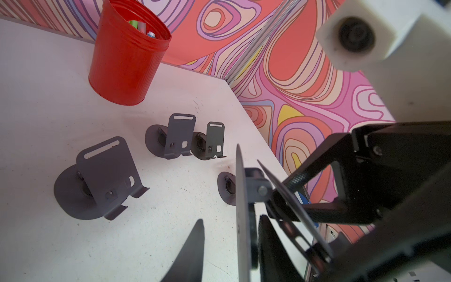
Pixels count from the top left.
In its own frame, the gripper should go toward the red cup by 16.4cm left and 8.7cm up.
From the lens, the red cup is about 26.6cm away.
